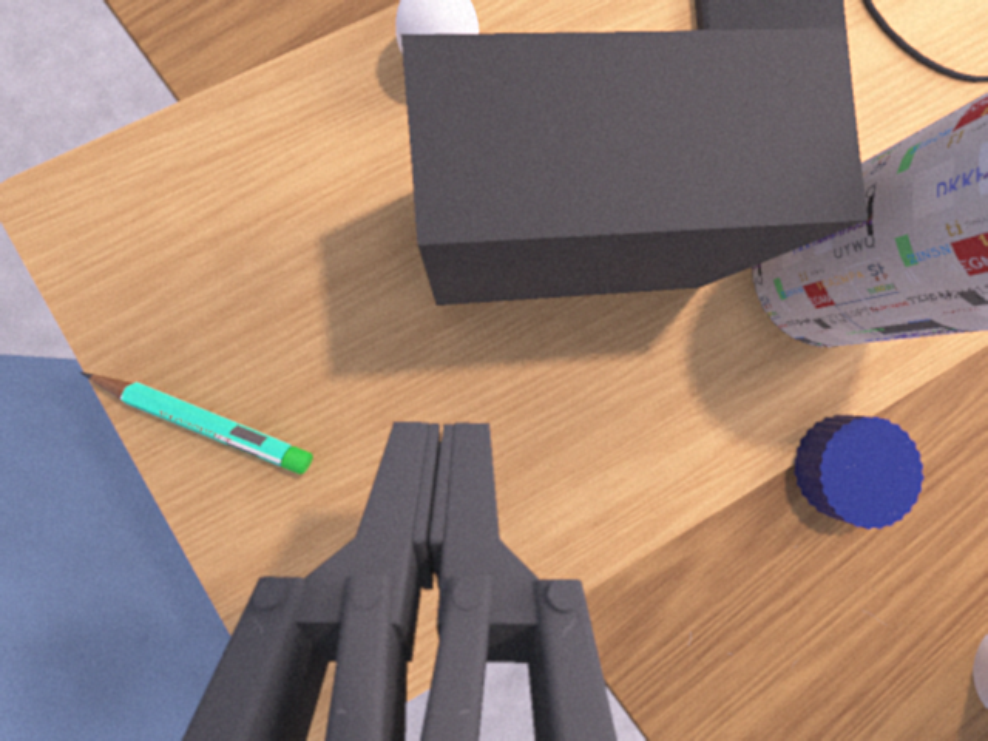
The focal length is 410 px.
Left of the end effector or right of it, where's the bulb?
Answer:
left
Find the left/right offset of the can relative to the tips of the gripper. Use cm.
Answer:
right by 14.2 centimetres
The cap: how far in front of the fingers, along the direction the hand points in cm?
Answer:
approximately 4.6 centimetres
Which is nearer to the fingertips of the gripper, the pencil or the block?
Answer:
the block
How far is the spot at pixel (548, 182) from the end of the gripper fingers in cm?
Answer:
approximately 7.6 centimetres
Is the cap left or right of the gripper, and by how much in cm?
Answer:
right by 17.7 centimetres
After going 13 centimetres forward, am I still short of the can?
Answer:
no
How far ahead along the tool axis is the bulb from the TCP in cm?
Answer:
approximately 14.6 centimetres
